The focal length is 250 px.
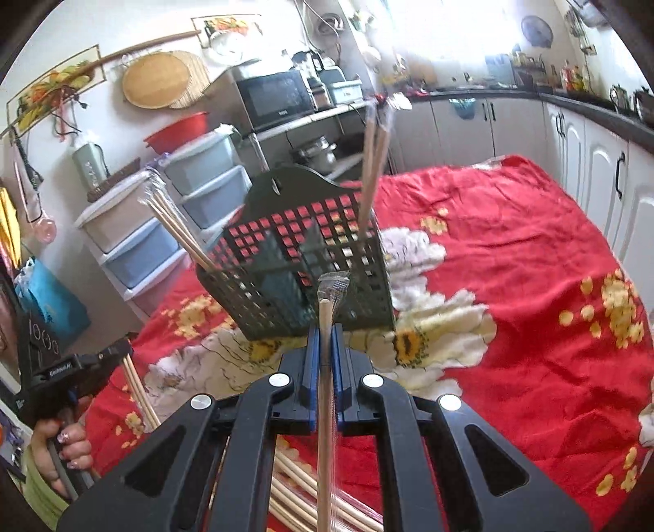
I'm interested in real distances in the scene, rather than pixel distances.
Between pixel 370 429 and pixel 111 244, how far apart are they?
3.149 ft

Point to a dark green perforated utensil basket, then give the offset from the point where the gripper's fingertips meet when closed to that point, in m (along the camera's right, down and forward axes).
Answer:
(302, 266), offset (-0.019, -0.039, 0.074)

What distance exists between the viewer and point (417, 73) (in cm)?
156.4

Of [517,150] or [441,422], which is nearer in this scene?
[441,422]

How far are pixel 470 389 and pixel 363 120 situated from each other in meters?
2.05

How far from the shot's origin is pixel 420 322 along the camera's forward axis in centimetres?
21.6

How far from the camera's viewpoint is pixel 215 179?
88.4cm

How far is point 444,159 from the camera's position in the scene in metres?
1.60

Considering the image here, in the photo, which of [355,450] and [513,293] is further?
[513,293]

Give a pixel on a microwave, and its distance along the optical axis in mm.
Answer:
(274, 98), 960 mm

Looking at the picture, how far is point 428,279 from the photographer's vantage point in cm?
26.4

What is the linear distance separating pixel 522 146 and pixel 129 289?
7.483ft

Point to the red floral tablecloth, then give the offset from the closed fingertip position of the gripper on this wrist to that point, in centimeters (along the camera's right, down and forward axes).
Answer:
[510,254], offset (21.9, -5.5, 10.9)

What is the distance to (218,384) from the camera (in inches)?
9.60

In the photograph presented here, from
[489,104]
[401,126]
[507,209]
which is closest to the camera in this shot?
[507,209]

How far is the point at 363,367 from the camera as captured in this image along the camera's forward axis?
0.09 metres

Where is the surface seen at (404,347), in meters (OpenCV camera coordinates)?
(0.071, 0.069, 0.207)

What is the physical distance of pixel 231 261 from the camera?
0.918ft

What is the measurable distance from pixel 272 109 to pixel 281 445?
120.9 centimetres

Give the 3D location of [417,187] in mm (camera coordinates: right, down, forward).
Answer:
(187, -166, 463)
